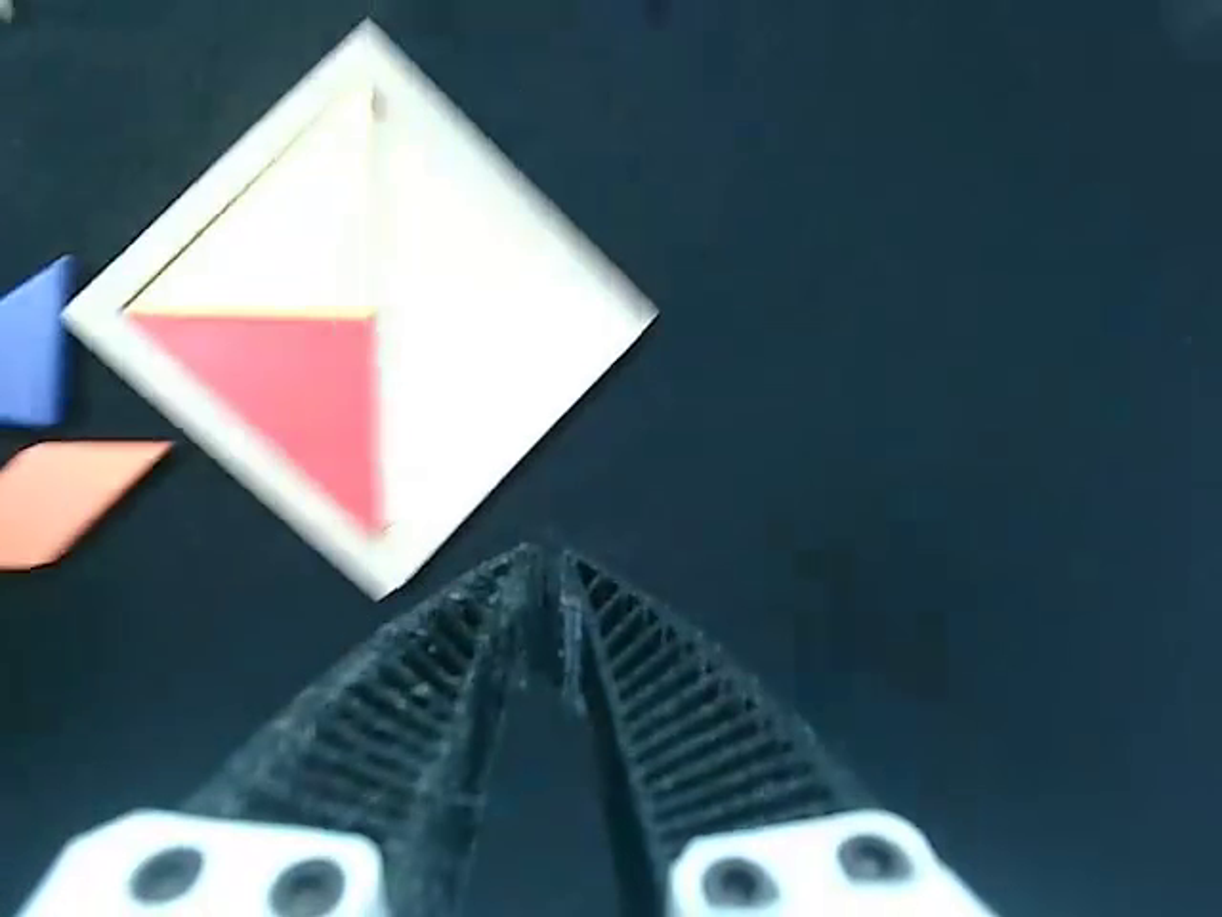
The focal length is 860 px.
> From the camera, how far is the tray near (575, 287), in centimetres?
Approximately 27.1 centimetres.
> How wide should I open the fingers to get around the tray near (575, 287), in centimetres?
Approximately 12.2 centimetres.
